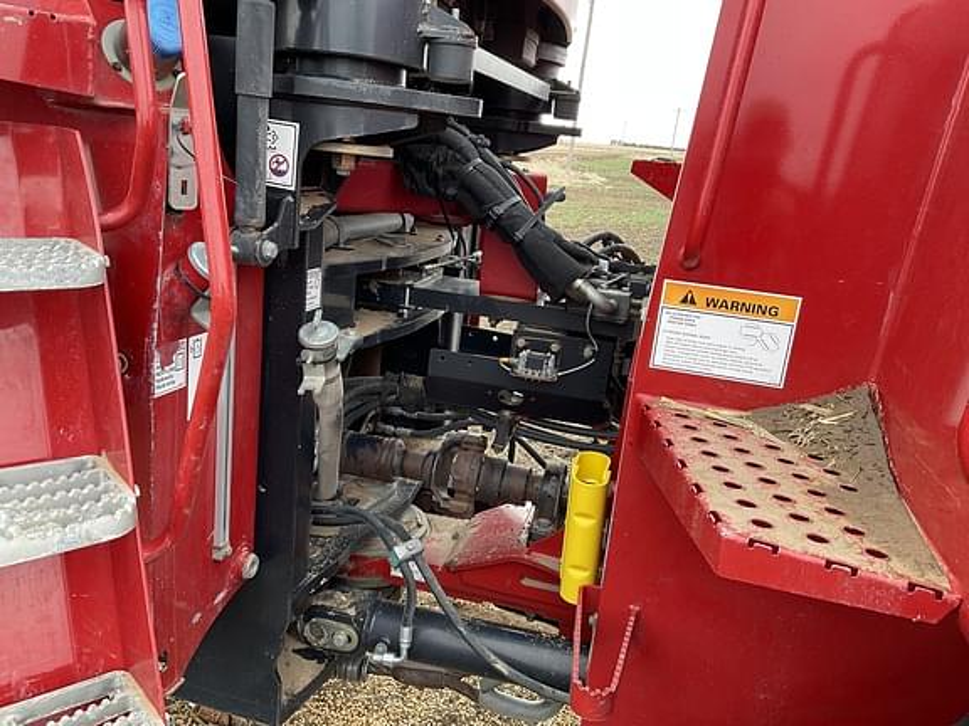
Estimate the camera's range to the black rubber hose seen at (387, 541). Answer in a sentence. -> The depth is 2.2 m.
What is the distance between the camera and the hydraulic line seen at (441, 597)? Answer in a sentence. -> That's 2.1 m.
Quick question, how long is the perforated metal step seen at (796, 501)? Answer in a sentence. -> I'd guess 0.5 m.
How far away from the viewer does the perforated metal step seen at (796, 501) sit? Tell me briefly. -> Estimated at 1.6 m.
